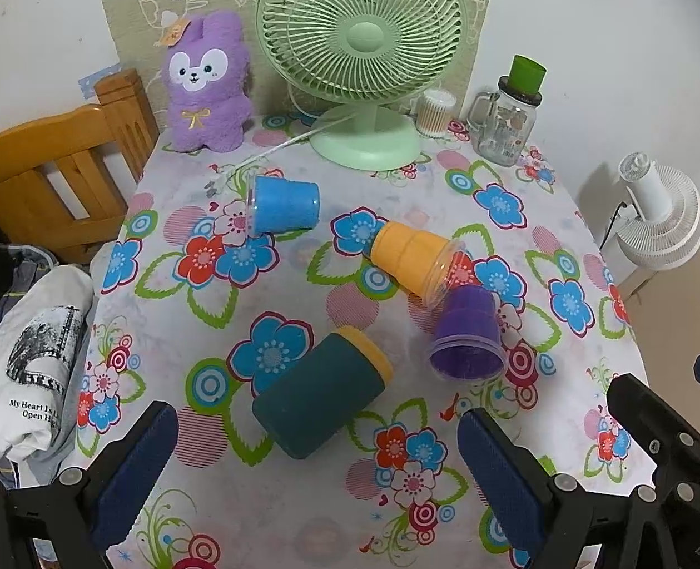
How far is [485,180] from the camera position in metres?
0.491

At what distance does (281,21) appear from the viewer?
0.261 meters

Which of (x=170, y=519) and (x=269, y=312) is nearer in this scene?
(x=170, y=519)

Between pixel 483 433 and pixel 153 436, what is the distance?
0.333 feet

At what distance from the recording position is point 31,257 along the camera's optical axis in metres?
0.594

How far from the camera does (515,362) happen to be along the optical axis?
33.5 cm

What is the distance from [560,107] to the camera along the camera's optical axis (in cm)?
55.7

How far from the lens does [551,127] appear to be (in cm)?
60.3

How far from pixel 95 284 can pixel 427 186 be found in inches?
24.42

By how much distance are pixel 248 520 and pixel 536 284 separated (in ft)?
1.368

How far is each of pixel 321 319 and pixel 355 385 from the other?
3.97 inches

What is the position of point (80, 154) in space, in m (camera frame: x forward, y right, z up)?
(0.466, -0.501, 0.261)

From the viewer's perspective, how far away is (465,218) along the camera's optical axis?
1.445ft

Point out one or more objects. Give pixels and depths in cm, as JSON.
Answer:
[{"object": "table", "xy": [313, 532], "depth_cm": 23.6}]

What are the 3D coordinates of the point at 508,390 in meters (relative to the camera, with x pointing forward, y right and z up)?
(0.319, 0.168, -0.107)

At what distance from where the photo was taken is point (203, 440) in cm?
26.8

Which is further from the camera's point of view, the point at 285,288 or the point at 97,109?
the point at 97,109

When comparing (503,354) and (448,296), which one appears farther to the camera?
(448,296)
